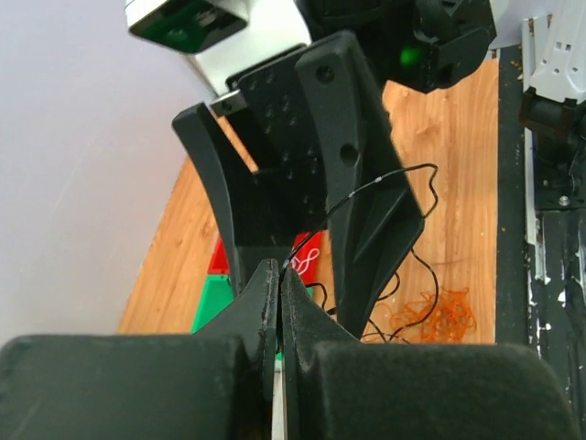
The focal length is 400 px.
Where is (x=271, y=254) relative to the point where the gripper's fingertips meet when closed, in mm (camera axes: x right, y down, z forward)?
(-7, -1, 67)

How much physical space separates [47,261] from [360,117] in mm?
720

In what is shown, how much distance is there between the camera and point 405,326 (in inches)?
22.69

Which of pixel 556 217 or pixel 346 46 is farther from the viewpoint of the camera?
pixel 556 217

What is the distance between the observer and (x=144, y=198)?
0.887m

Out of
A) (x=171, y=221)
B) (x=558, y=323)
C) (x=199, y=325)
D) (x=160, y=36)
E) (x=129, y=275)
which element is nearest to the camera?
(x=160, y=36)

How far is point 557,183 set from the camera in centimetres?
58.0

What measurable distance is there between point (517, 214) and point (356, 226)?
0.528m

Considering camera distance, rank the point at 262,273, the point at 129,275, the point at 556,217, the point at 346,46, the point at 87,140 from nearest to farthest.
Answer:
the point at 262,273
the point at 346,46
the point at 556,217
the point at 87,140
the point at 129,275

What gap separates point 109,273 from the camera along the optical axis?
2.639 feet

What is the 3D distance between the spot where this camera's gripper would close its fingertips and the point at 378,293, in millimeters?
53

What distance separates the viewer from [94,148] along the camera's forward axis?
0.780 meters

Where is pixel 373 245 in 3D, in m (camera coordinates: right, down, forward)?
(0.036, 0.011, 0.180)

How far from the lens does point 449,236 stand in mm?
618

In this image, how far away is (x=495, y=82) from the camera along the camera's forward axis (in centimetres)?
72.1

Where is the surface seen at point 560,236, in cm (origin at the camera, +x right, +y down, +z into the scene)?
(36.8, 2.2, 55.0)

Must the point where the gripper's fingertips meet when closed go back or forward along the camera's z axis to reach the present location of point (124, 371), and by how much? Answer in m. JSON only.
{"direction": "back", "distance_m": 0.117}

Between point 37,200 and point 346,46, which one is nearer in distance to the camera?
point 346,46

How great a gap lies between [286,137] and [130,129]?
2.496 ft

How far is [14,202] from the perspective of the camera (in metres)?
0.646

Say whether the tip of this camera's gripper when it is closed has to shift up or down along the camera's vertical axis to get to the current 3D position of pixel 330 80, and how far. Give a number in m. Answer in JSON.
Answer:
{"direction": "up", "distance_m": 0.075}

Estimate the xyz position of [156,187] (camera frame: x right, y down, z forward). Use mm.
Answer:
(-321, -76, 917)

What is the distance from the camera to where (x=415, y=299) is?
1.943 ft

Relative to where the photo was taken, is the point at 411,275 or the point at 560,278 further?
the point at 411,275

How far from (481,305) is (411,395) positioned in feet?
1.920

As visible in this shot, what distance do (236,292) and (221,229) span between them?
0.109 feet

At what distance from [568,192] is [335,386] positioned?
0.662 meters
